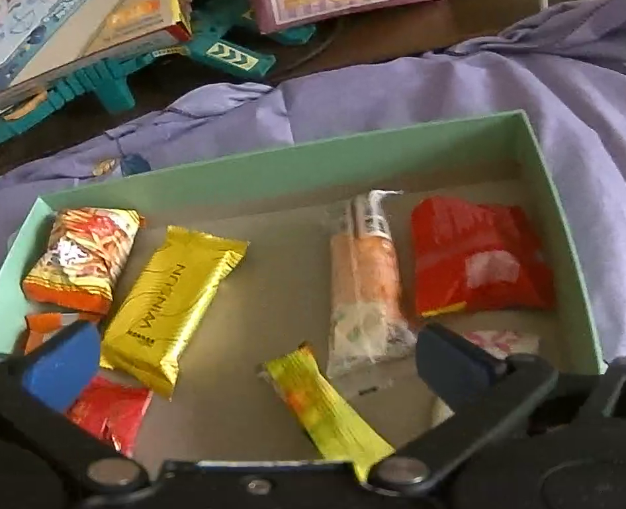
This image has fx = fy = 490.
In the real scene, point <147, 389> and point <204, 408> are separated by 4.1 cm, point to point.
The image puts point <147, 389> at a depth of 28.7 cm.
Along the optical axis, point <380, 39> is offset behind point <296, 391> by 22.2 cm.
Between point <576, 481> and point <204, 408>, the more distant from the lens is point <204, 408>.
Point <6, 15> sits 43.8 cm from the camera.
Point <333, 337> appears at a camera distance of 25.9 cm.
The estimated distance from point <576, 481> to point <380, 39> is 47.5 cm.
